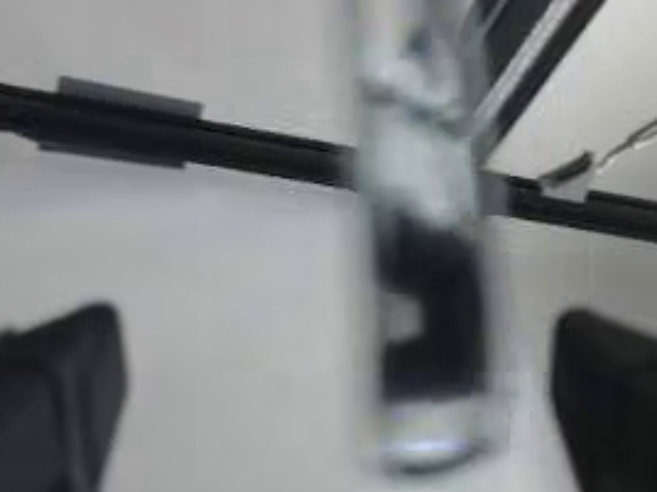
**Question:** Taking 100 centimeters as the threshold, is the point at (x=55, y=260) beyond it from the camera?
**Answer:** no

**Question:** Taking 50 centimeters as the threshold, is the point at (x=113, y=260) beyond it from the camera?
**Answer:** yes

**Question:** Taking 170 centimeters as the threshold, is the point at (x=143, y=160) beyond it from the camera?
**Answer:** no

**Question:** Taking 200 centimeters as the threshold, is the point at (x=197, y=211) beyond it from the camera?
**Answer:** no

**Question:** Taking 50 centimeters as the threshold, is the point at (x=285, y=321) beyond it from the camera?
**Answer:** yes

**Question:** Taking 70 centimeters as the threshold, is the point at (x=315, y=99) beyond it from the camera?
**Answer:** yes

